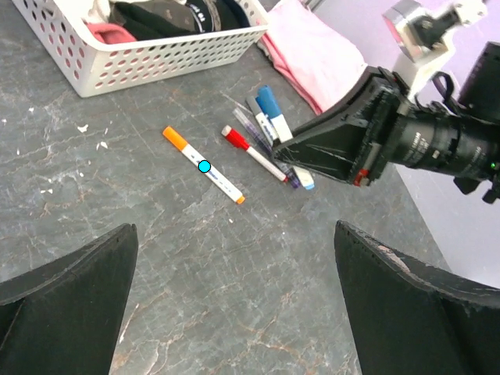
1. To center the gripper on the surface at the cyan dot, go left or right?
Left
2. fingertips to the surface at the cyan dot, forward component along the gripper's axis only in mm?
188 millimeters
